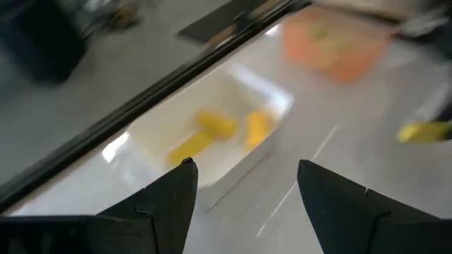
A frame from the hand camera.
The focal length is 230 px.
Q1. does the white bin at x=227, y=156 fall within 50 cm of gripper tips
[a] No
[b] Yes
A1. b

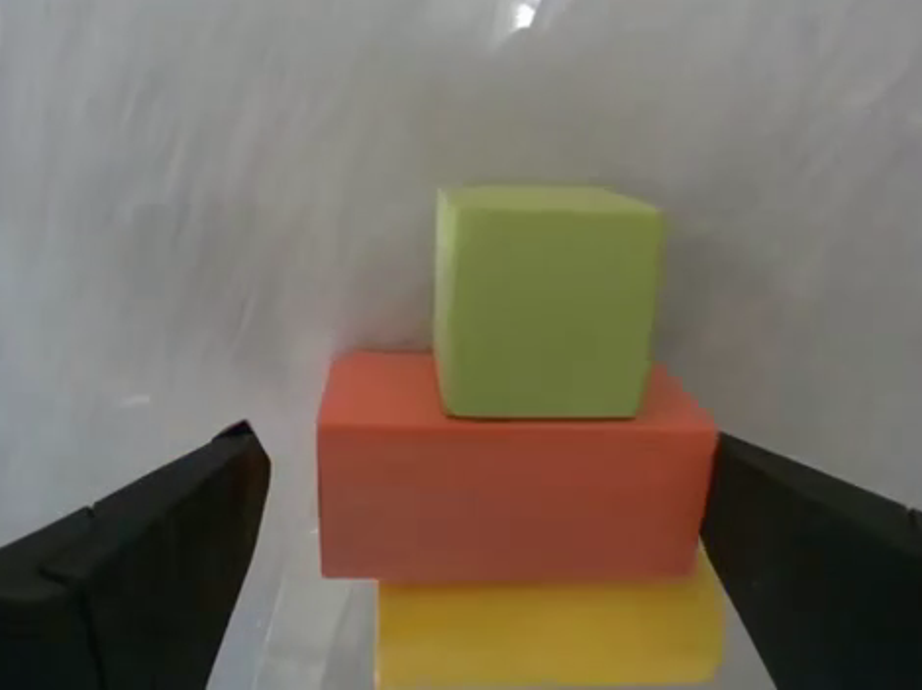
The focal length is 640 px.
Q2. does the light green cube at x=546, y=296 fall within 5 cm of gripper tips
[a] Yes
[b] No
A2. a

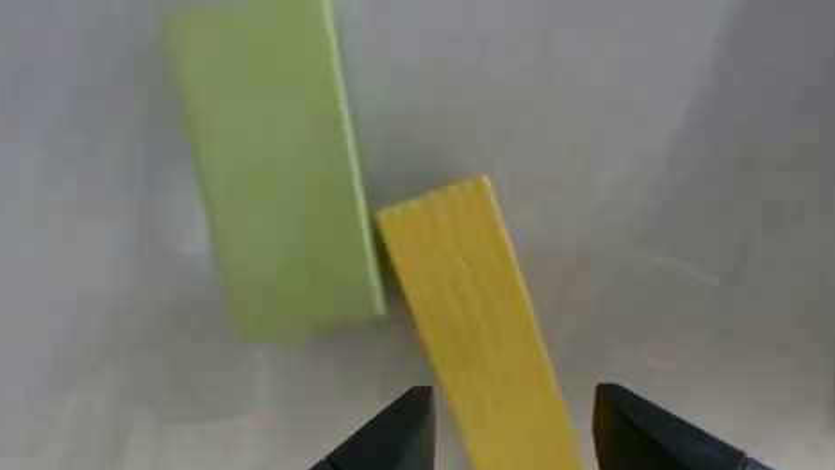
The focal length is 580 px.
Q3. does the yellow bar at x=480, y=340 fall within 2.9 cm of gripper tips
[a] Yes
[b] No
A3. a

